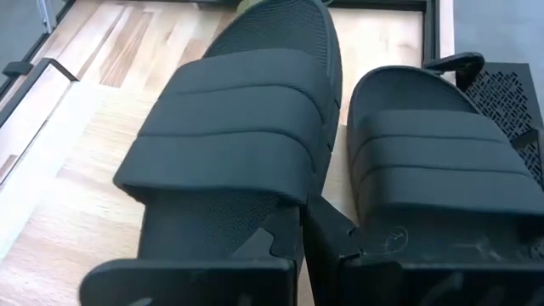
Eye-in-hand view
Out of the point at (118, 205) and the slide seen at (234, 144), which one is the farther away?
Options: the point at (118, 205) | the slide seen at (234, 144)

the point at (118, 205)

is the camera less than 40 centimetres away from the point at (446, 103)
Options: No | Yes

Yes

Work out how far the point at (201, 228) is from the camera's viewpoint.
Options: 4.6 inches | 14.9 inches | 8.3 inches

4.6 inches

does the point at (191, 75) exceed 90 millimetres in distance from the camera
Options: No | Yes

Yes

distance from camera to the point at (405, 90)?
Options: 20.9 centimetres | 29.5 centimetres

20.9 centimetres

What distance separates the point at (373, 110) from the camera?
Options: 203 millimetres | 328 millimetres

203 millimetres

